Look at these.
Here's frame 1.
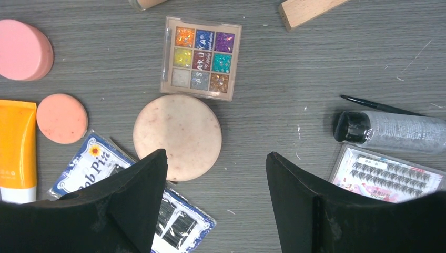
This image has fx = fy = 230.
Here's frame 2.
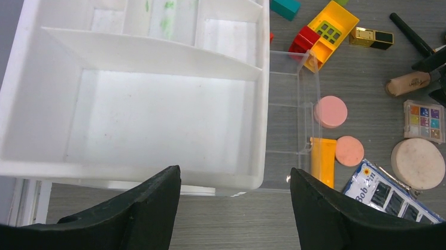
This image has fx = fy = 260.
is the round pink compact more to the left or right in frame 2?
Right
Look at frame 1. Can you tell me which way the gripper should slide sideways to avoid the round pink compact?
Right
